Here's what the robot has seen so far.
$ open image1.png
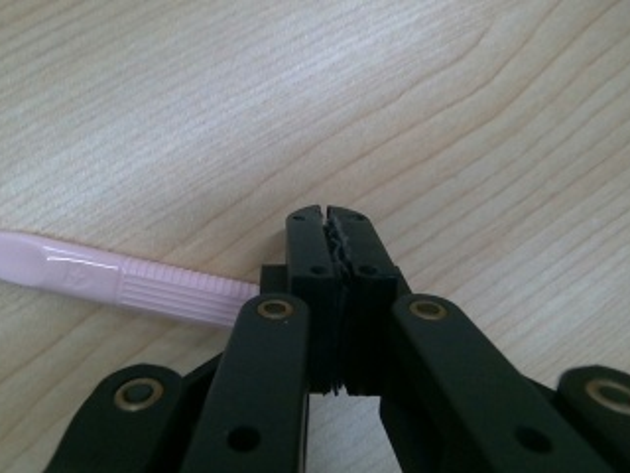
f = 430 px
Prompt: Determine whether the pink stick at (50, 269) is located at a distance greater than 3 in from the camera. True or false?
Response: True

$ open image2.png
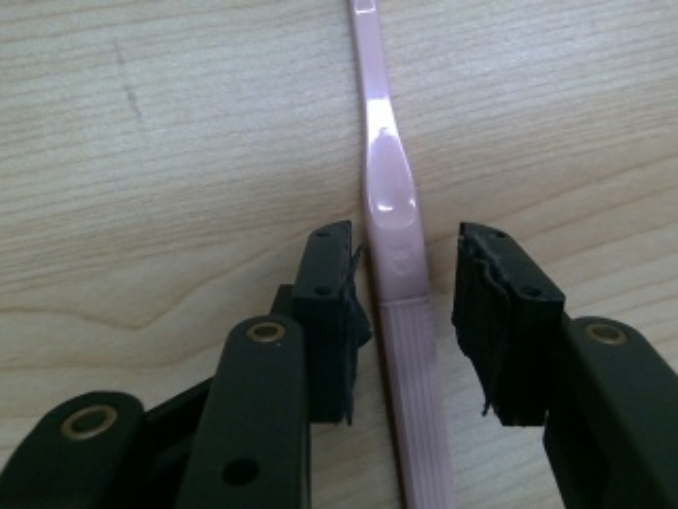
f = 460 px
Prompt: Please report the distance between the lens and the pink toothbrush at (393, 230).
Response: 3.7 in

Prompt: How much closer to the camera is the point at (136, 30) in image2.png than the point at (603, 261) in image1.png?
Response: 1.2 in

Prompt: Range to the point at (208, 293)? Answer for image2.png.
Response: 4.3 in

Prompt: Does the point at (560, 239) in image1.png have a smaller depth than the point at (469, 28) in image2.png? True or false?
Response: False

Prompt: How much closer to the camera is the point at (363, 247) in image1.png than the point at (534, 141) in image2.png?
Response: 0.9 in

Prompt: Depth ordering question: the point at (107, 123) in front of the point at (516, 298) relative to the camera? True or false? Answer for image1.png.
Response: True

